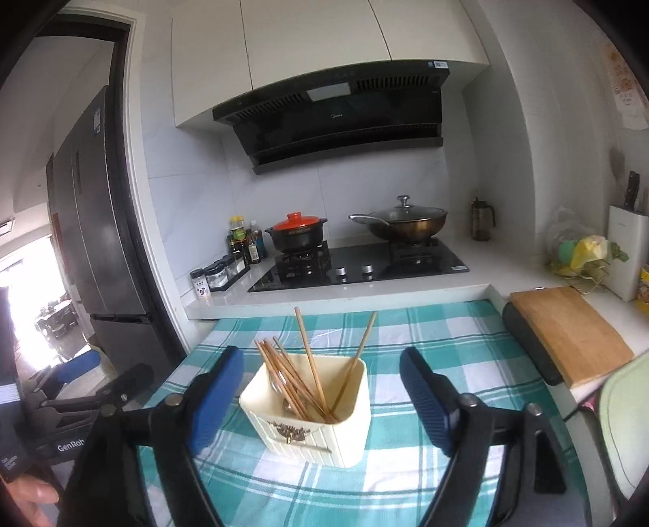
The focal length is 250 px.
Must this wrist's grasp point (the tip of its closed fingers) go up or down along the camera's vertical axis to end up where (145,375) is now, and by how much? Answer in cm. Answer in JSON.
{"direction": "down", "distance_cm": 3.1}

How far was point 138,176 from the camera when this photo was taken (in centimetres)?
62.3

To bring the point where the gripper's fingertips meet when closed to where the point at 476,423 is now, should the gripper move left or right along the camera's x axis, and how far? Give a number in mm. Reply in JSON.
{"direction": "right", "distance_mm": 50}

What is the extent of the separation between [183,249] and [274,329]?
0.510m

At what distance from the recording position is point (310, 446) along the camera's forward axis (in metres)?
0.284

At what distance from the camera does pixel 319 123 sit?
2.896 feet

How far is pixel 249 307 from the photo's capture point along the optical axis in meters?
0.772

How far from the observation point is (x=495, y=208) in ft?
2.760

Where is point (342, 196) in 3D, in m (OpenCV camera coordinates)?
(0.105, -0.404, 1.142)

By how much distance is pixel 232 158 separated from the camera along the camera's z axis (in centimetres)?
116.3

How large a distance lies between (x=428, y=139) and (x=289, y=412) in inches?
43.40

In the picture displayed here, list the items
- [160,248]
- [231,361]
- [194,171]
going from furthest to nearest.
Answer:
[194,171] → [160,248] → [231,361]

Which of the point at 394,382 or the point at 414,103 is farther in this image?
the point at 414,103

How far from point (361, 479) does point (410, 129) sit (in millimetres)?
1146

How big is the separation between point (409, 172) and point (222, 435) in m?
1.189

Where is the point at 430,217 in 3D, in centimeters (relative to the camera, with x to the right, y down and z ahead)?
(36.5, -20.8, 74.7)

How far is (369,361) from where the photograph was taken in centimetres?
51.0

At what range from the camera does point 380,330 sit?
0.605m

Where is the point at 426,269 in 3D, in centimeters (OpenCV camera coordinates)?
(34.2, -3.5, 75.2)

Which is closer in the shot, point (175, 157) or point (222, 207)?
point (175, 157)

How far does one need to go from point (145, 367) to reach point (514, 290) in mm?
748

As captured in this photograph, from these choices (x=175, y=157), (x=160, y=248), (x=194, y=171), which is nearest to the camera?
(x=160, y=248)

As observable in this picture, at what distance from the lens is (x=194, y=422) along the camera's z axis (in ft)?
0.231

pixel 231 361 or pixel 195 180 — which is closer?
pixel 231 361

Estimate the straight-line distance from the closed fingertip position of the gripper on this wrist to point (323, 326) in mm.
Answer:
549

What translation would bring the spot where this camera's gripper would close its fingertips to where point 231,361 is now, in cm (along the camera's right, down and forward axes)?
(-4.4, 0.2, -1.9)

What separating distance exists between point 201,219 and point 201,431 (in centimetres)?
107.8
